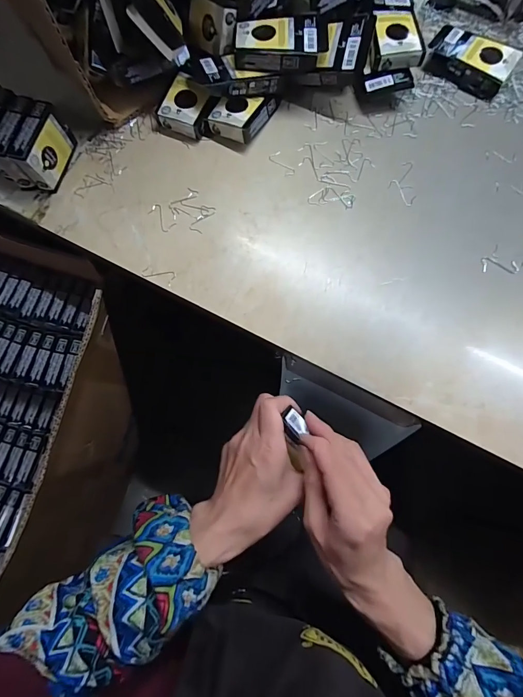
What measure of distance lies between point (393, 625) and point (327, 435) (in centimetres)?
14.5

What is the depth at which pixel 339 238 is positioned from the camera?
0.38 metres

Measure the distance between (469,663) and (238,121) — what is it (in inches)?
20.82

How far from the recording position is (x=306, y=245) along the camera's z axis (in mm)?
372

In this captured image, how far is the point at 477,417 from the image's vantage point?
0.34m

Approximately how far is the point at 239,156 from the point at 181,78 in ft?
0.37

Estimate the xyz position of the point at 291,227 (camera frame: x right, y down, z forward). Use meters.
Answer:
(0.033, -0.134, 0.377)

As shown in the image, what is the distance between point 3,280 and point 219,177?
0.35 metres

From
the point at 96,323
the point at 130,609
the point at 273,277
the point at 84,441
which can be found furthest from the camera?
the point at 84,441

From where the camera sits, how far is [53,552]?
1.663 feet

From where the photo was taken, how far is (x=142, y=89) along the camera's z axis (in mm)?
397

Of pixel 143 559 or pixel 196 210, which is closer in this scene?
pixel 143 559

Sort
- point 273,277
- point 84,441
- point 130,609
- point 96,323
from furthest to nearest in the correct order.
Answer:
point 84,441 → point 96,323 → point 273,277 → point 130,609

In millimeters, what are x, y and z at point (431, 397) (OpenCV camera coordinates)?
(163, 45, 339)

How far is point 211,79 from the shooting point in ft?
1.18

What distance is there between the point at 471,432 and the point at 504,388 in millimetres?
55

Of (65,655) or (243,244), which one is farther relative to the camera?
(243,244)

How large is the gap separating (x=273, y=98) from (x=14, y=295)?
0.43m

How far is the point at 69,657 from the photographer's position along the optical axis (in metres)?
0.27

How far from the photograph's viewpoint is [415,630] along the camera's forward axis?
28.6 cm

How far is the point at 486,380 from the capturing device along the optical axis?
0.34 metres

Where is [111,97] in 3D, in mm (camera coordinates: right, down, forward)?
(-176, -296, 392)

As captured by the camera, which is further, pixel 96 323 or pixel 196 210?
pixel 96 323
